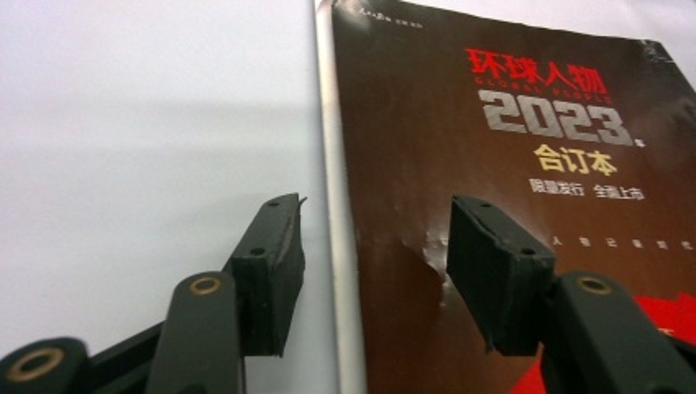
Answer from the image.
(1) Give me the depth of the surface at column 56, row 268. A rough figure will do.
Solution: 9cm
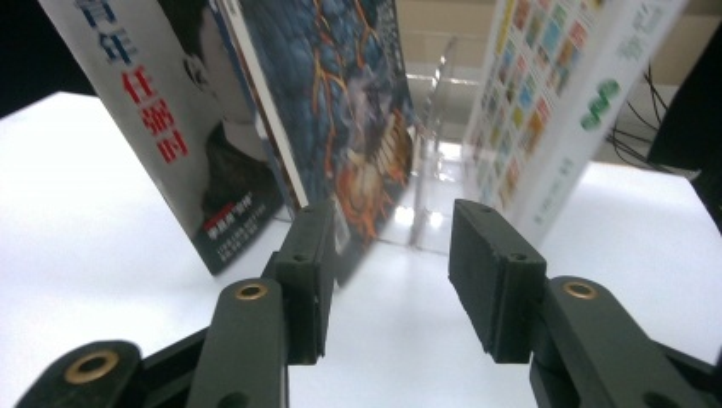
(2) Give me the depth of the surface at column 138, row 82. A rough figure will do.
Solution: 20cm
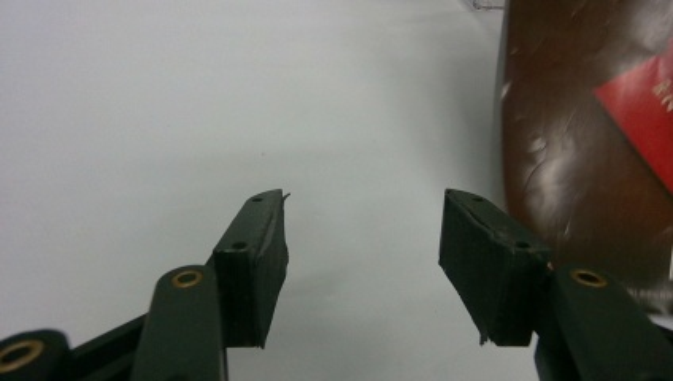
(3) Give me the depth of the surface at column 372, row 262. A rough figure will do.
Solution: 14cm
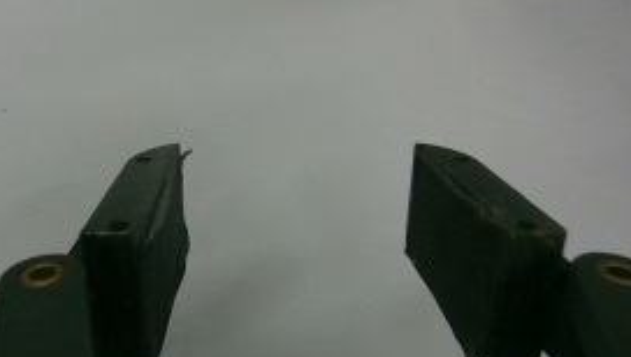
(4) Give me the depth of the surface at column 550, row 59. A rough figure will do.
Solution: 21cm
